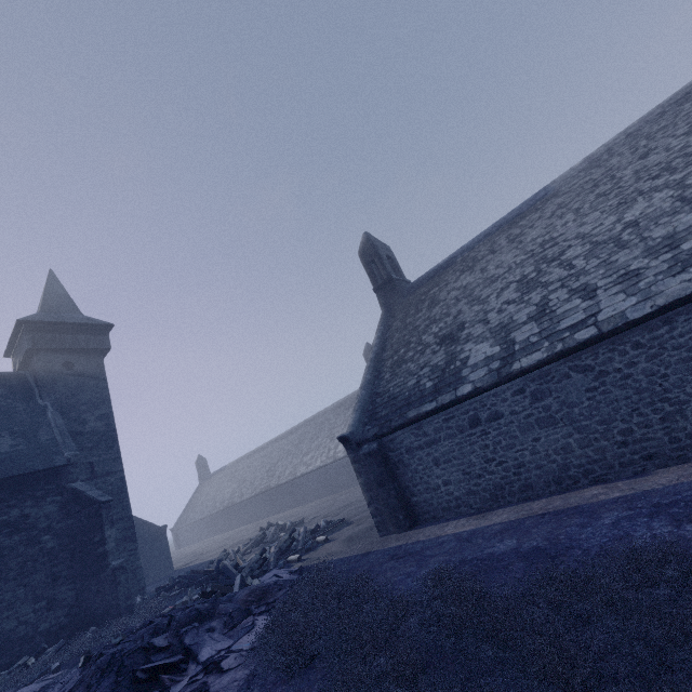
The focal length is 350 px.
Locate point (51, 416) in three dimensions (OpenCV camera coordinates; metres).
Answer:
(-14.40, 3.46, 16.91)

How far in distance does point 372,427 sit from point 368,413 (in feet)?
2.86

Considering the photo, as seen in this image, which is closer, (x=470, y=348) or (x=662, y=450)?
(x=662, y=450)

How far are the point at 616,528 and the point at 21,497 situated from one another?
19.5m

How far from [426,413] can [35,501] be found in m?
16.2

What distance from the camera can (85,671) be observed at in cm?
815

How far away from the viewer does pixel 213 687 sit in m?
5.64

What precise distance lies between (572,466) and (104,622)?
17279 millimetres

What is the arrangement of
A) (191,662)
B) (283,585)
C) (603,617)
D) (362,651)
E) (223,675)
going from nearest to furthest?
(603,617)
(362,651)
(223,675)
(191,662)
(283,585)

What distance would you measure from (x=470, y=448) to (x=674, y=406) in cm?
427

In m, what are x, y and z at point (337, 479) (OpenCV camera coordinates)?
(-0.78, 12.86, 33.31)

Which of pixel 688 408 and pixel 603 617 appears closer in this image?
pixel 603 617

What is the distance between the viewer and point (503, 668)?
3385 millimetres

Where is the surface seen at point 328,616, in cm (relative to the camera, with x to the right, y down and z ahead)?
(-29, 434, 555)

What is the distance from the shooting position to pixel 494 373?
349 inches

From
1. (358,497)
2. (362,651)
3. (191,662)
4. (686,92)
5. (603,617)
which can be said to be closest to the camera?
(603,617)

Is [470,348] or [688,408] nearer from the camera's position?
[688,408]

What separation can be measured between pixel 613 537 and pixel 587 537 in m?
0.40

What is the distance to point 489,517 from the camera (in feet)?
27.4

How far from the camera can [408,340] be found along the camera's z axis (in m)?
13.6

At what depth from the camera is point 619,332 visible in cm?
720

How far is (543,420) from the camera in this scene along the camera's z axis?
323 inches

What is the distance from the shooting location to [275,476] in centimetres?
4059
